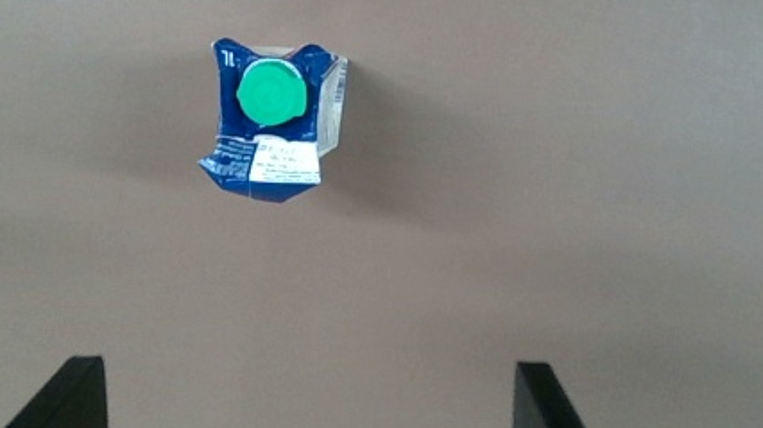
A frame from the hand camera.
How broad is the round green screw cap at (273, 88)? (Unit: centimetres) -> 3.5 centimetres
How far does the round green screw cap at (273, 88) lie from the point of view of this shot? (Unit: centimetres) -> 34.3 centimetres
